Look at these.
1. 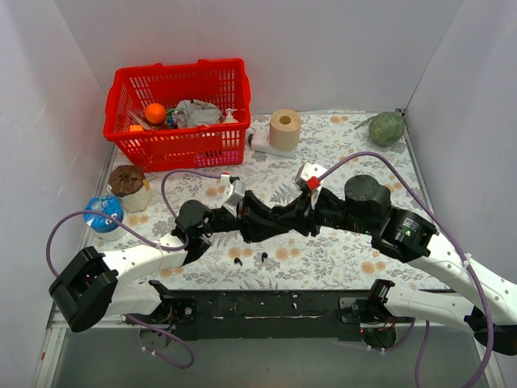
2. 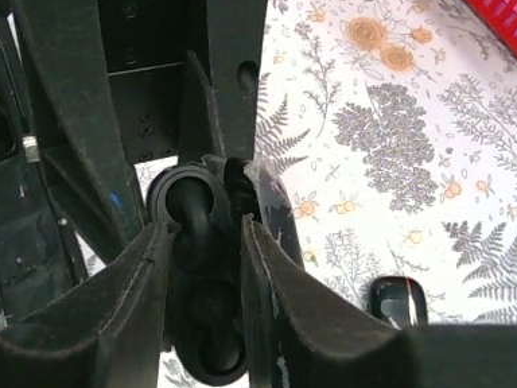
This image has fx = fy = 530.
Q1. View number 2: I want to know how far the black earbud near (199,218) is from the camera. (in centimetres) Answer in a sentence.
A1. The depth at the black earbud near (199,218) is 15.8 cm.

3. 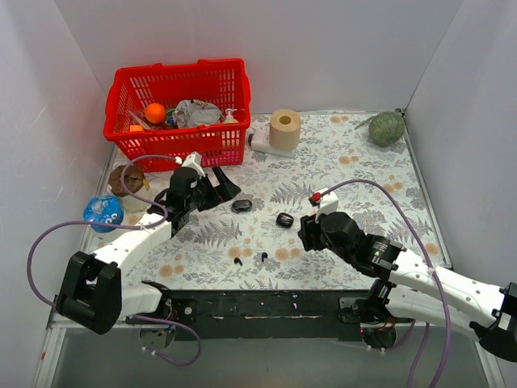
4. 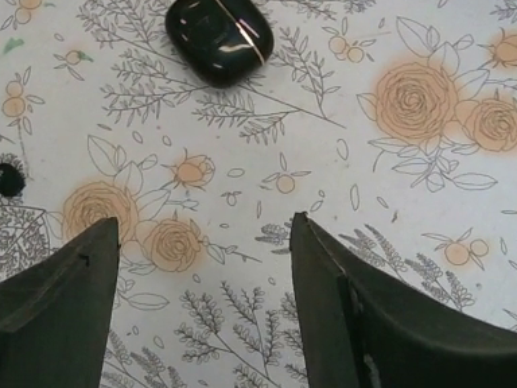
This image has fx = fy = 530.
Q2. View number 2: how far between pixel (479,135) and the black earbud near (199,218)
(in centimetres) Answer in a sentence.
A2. The distance separating pixel (479,135) and the black earbud near (199,218) is roughly 41.6 cm.

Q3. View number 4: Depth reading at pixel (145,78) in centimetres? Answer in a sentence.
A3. Along the camera's viewing axis, pixel (145,78) is 27.4 cm out.

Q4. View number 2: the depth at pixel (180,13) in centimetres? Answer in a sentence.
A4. Measured from the camera, pixel (180,13) is 16.5 cm away.

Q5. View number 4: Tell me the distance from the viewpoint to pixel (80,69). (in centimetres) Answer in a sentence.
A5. The depth at pixel (80,69) is 27.4 cm.

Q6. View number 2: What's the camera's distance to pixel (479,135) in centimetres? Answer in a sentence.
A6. The z-distance from the camera to pixel (479,135) is 50.4 cm.

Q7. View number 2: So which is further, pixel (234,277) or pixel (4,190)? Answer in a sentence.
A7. Between pixel (234,277) and pixel (4,190), the object deeper in the scene is pixel (4,190).

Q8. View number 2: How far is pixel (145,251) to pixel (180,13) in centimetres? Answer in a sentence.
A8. Going straight from pixel (145,251) to pixel (180,13) covers 8.7 cm.

